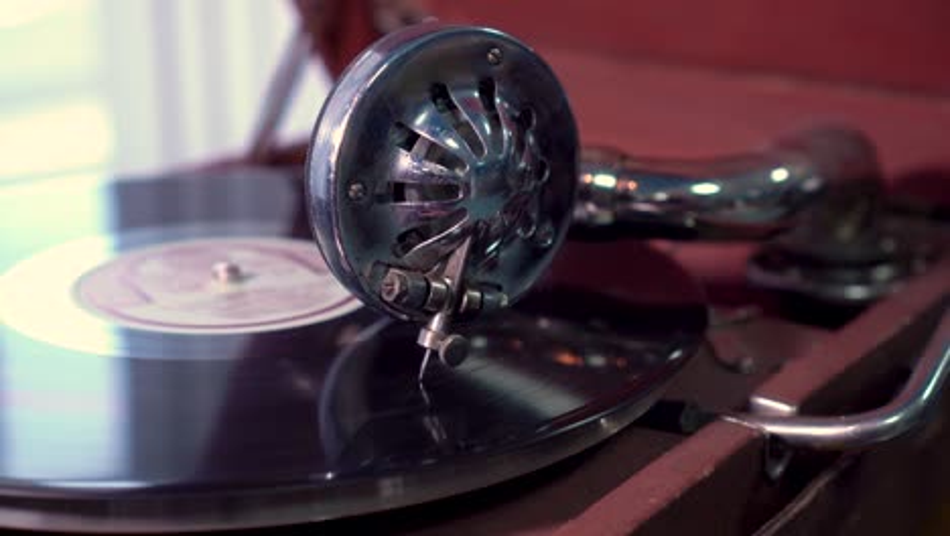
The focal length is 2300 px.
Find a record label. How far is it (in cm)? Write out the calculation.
Pixel: (216, 287)
Endpoints: (76, 289), (342, 287)
Size in the image = √((342 - 76)² + (289 - 287)²) = 266 px
Actual size ≈ 7.0 cm
Distance from the camera = focal length × actual size / size in the image = 2300 × 7.0 / 266 = 60.5 cm
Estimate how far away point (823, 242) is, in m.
0.677
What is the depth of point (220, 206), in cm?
68.0
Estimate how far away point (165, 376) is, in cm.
53.8
